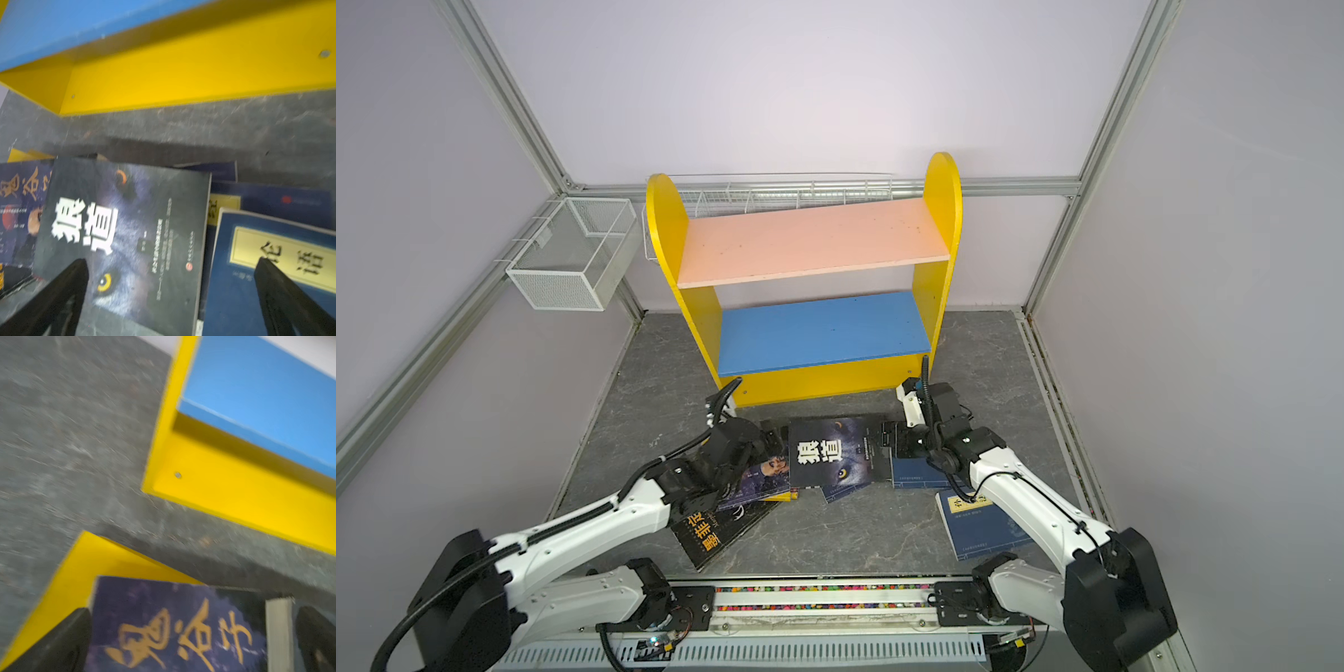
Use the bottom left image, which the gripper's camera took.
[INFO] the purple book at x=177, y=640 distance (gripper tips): 8.4 cm.
